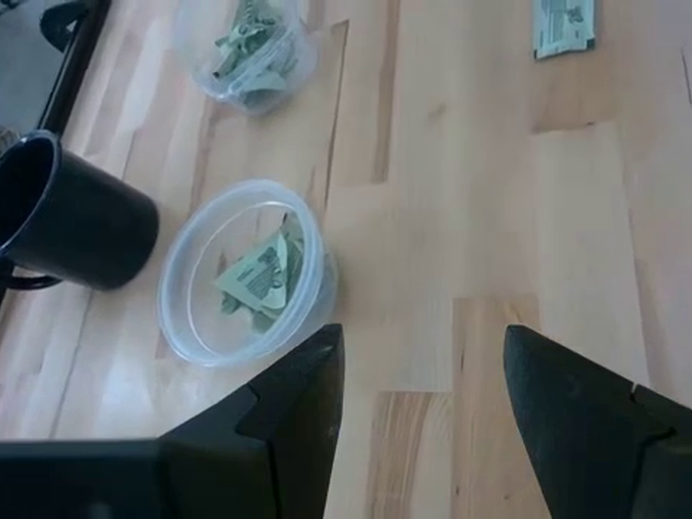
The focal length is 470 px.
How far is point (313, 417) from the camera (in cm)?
7.7
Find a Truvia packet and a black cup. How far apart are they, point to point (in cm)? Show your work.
Truvia packet: at (562, 23), depth ≈ 27.5 cm
Black cup: at (59, 222), depth ≈ 30.7 cm
Gap across the image ≈ 34.1 cm
Depth gap = 30.7 - 27.5 = 3.2 cm
Straight-line distance = √(gap across the image² + depth gap²) = √(34.1² + 3.2²) = 34.2 cm
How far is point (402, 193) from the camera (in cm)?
28.4
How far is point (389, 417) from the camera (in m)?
0.239
